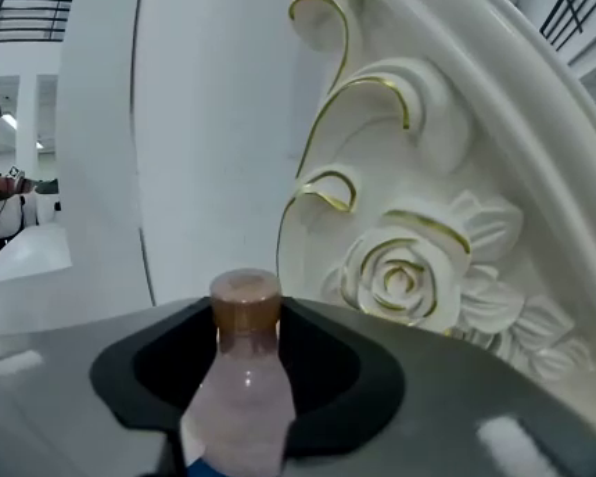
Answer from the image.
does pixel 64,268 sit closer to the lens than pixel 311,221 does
nope
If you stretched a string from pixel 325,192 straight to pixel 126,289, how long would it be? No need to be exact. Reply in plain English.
The distance from pixel 325,192 to pixel 126,289 is 80 centimetres.
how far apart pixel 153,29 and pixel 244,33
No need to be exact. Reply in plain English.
The straight-line distance between pixel 153,29 and pixel 244,33 is 46 centimetres.
